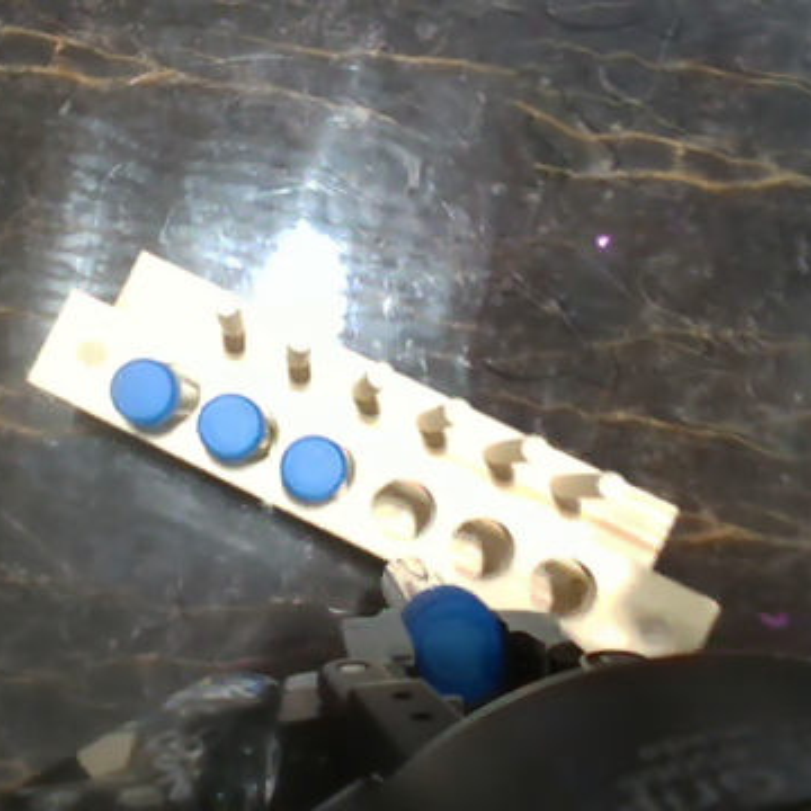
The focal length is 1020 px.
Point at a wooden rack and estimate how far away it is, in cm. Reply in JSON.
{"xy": [323, 386], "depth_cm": 40.4}
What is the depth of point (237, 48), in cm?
42.1
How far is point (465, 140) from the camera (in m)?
0.42
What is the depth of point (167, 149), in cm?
42.0
